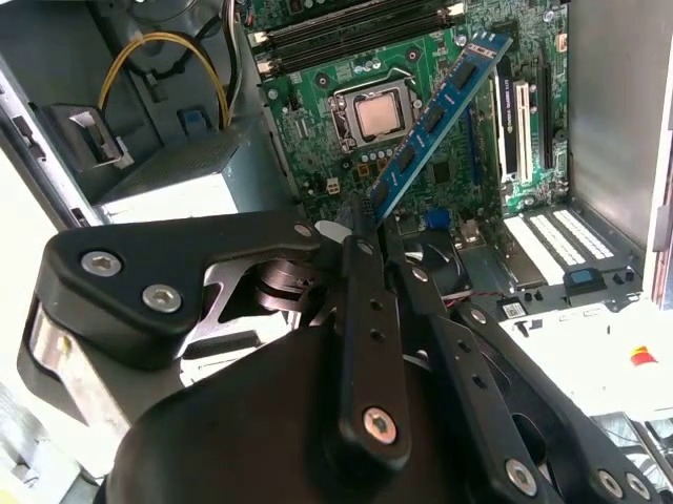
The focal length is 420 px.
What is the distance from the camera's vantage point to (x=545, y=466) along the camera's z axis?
0.290 feet

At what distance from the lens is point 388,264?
132mm

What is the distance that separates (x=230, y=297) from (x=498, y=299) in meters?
0.23

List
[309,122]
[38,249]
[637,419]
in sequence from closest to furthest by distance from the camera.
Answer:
[38,249]
[309,122]
[637,419]

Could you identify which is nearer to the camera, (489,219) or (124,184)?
(124,184)

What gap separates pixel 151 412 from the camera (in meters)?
0.06

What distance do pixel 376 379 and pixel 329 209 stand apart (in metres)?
0.33

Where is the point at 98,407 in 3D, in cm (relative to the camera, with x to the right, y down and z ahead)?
(-4.1, 2.7, 7.1)

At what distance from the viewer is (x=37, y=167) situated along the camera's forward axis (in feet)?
0.73

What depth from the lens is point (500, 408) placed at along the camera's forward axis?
80 mm

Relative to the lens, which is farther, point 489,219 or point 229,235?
point 489,219

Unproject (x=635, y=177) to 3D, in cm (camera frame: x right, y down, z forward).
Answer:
(20.7, -4.9, 28.4)

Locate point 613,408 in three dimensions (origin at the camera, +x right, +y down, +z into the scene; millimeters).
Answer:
(377, 217, 558)

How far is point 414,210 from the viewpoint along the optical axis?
0.40m

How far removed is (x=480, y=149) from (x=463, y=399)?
29.6 cm

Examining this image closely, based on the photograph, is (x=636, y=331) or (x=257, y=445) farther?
(x=636, y=331)

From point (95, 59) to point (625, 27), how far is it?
1.187ft

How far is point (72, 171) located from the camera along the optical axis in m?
0.23

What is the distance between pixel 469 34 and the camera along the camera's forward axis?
1.057ft

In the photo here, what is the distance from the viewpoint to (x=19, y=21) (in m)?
0.23

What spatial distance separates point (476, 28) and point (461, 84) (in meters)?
0.22

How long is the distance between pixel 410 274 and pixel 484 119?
0.739 ft

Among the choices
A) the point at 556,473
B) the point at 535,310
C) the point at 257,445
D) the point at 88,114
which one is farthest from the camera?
the point at 535,310
